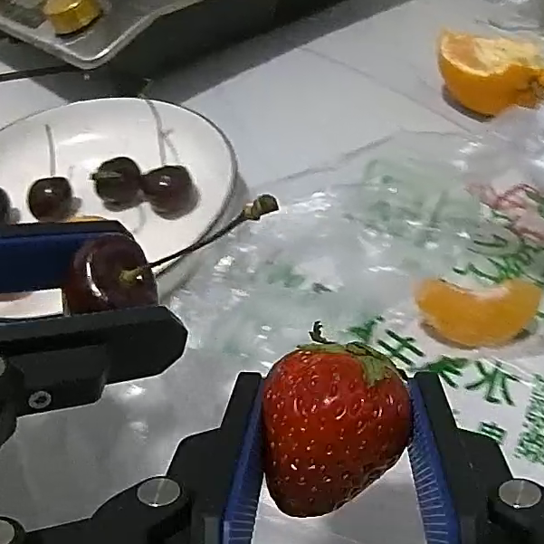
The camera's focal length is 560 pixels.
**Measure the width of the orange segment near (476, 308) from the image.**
2.8cm.

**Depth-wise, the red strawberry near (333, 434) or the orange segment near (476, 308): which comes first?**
The red strawberry.

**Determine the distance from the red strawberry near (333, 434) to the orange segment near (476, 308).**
15.2cm.

